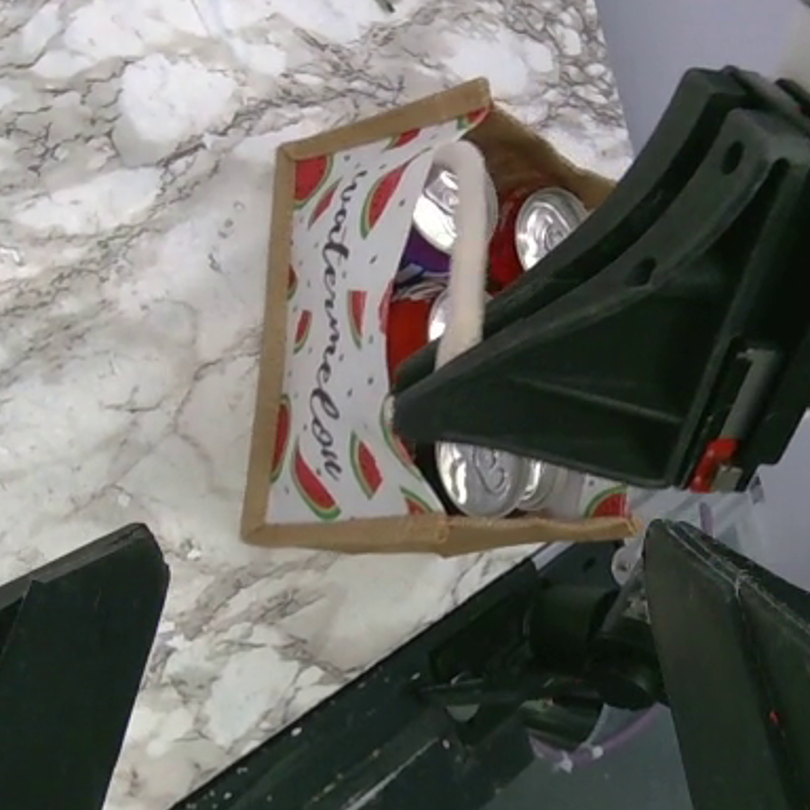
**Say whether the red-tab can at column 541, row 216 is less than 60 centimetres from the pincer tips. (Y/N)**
Y.

